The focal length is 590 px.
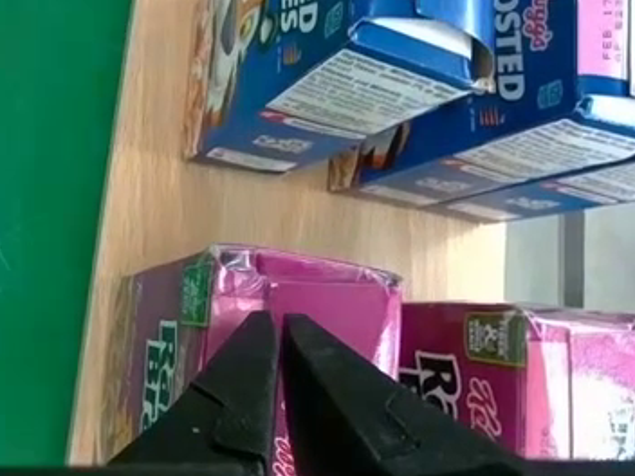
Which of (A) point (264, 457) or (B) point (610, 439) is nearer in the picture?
(A) point (264, 457)

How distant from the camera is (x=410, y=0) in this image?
0.126 meters

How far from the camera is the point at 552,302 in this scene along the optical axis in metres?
1.559

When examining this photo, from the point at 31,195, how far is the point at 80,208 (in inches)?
0.83

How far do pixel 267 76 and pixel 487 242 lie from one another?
0.567 feet

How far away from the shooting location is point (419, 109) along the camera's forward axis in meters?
0.157

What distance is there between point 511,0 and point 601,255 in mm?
1645

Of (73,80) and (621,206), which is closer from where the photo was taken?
(73,80)

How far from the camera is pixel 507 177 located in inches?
8.33

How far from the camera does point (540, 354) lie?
0.458 ft

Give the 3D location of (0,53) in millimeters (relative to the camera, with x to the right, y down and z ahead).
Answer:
(-136, -80, 236)

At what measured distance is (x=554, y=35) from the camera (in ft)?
0.538

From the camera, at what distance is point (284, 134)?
18.5 cm

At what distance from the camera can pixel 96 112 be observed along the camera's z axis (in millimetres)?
253

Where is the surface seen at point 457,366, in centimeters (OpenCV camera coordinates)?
(3.5, 3.3, 15.6)

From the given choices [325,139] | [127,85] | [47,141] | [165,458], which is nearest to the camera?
[165,458]

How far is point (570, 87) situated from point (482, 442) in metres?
0.119

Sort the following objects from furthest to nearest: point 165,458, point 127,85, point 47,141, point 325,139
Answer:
point 47,141
point 127,85
point 325,139
point 165,458

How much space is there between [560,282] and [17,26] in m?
1.544

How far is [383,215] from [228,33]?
0.113m

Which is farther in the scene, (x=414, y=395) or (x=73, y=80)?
(x=73, y=80)

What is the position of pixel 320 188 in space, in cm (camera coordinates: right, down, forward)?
(0.0, -2.1, 25.6)

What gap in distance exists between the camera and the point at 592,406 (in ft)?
0.476
